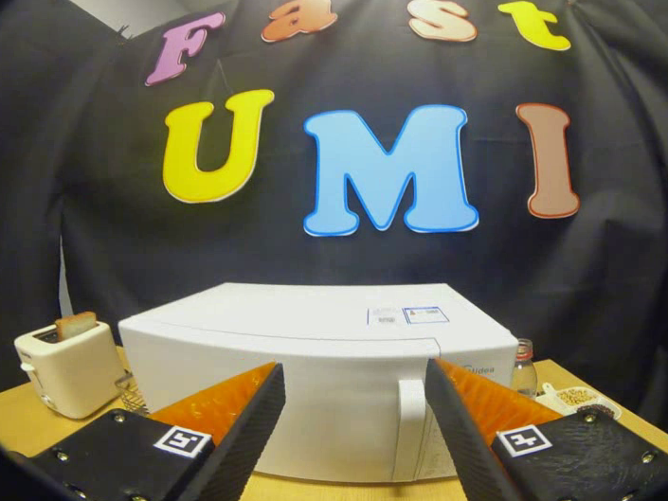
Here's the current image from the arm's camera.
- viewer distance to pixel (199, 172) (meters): 0.649
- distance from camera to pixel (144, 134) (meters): 0.675
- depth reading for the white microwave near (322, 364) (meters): 0.238
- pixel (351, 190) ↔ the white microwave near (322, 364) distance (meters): 0.434
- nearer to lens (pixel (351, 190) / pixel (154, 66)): pixel (351, 190)
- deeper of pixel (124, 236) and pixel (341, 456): pixel (124, 236)
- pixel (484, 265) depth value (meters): 0.575
